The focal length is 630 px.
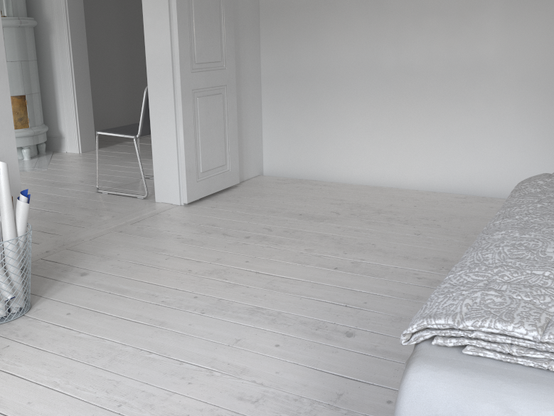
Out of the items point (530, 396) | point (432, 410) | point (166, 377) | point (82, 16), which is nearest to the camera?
point (530, 396)

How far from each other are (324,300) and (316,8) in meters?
2.71

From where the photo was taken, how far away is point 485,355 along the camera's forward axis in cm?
114

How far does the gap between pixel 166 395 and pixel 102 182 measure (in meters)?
3.29

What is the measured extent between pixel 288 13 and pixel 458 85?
1.40 metres

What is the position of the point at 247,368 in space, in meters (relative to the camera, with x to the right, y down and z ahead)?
(-0.10, 0.55, 2.17)

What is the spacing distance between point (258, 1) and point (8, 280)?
3.15 metres

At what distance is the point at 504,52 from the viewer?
4.13 meters

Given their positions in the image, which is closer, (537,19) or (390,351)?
(390,351)

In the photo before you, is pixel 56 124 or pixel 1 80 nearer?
pixel 1 80

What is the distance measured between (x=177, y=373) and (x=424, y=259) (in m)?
1.51

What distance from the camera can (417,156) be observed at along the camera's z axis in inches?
180

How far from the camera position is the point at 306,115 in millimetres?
4919

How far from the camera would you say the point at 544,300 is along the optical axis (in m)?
1.22

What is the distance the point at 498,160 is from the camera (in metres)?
4.31

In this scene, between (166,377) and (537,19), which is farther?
(537,19)

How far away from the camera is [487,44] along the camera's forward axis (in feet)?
13.7

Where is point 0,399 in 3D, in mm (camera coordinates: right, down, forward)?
(-881, 610, 1992)

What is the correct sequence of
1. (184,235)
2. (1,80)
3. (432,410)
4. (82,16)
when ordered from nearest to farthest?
(432,410) → (1,80) → (184,235) → (82,16)

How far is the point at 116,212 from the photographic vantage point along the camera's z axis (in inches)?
163

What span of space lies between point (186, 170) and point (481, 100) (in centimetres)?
203

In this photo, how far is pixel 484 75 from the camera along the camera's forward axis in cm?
422

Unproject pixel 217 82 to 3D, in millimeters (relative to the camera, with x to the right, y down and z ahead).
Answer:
(-414, -876, 4390)
